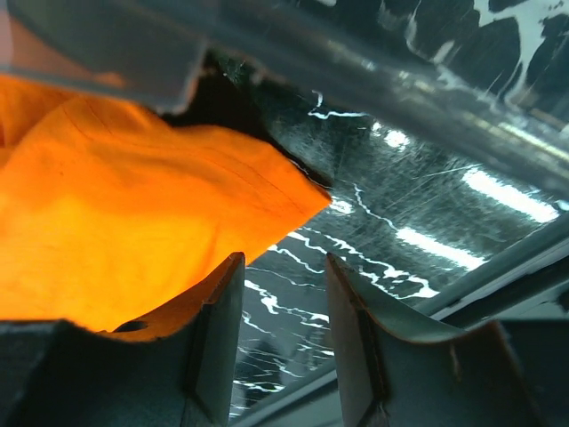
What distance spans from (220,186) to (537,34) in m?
0.120

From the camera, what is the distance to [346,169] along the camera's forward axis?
0.475 feet

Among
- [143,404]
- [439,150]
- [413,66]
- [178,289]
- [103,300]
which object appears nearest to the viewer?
[143,404]

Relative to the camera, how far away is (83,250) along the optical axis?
0.198 m

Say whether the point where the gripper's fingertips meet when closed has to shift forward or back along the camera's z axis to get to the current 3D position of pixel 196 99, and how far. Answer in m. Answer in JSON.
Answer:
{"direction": "back", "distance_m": 0.023}

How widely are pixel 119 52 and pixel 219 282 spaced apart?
7.9 centimetres

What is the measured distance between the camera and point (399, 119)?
0.126 m

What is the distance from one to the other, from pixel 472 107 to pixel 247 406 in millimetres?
393

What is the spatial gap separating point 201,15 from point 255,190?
0.067 m

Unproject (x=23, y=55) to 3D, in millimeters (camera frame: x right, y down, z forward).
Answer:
(-85, -52, 110)

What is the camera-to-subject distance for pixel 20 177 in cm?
14.4

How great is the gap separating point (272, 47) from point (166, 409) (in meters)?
0.104

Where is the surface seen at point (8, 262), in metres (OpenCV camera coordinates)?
(-0.175, 0.028, 0.216)

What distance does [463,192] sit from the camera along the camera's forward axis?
14.8cm

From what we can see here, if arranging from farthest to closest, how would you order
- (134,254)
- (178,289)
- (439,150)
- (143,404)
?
(178,289), (134,254), (439,150), (143,404)

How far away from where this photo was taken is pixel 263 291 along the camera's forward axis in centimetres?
21.6

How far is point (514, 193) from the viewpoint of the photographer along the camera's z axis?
14.6cm

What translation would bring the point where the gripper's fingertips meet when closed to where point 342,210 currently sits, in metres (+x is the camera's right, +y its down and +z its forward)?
(0.027, -0.023, 0.012)

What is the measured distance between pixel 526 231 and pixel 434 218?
4.5 centimetres

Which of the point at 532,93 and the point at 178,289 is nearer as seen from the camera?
the point at 532,93

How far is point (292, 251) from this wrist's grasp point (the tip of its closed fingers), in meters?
0.037

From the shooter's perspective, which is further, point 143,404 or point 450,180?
point 450,180

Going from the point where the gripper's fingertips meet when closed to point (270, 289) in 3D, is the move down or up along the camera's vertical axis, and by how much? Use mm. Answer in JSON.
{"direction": "down", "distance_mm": 25}

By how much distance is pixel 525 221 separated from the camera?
157 mm

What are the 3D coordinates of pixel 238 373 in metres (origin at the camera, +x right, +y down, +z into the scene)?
(-0.046, 0.145, 0.322)

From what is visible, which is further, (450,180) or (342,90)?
(450,180)

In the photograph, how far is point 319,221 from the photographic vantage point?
167 mm
